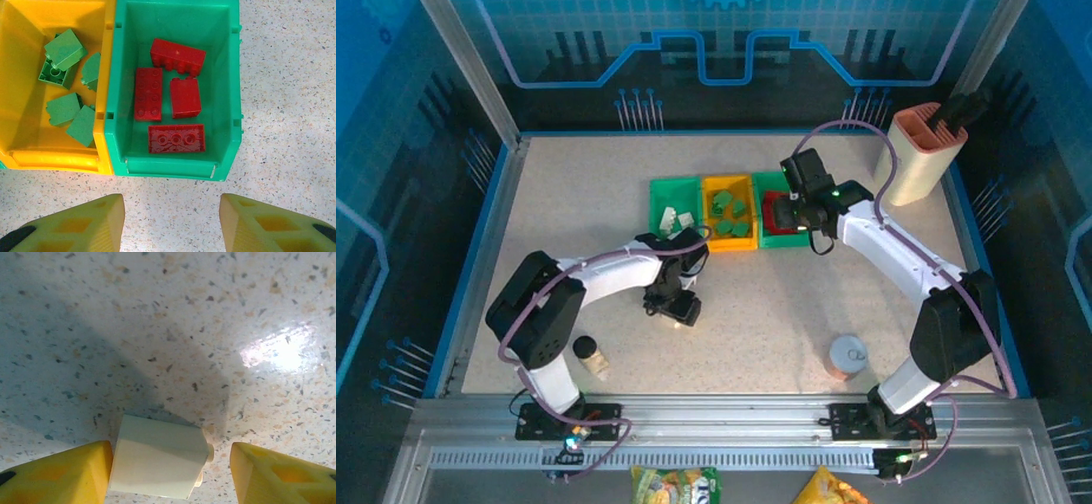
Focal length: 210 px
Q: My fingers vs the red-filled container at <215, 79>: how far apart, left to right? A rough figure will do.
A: right 2 inches
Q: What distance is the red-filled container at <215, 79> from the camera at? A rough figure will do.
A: 9 inches
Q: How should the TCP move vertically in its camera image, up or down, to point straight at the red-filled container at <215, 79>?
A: up
